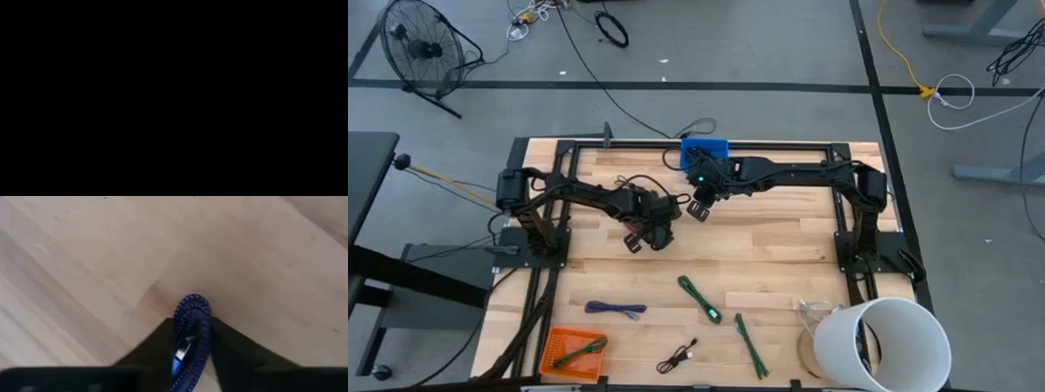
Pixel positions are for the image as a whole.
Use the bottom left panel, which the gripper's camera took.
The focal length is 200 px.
Does the camera see the spot at pixel (38, 222) at a greater distance than the spot at pixel (172, 338)? Yes.
Need depth of the spot at pixel (244, 356) from the camera. [mm] Digits only. 65
The spot at pixel (151, 267) — depth? [mm] Digits only. 100
Quick one: depth of the spot at pixel (194, 381)? [mm] Digits only. 101
Measure the spot at pixel (191, 371) to the spot at pixel (151, 267), straight line. [mm] Digits only. 55
Say the depth of the spot at pixel (103, 294). [mm] Digits only. 110
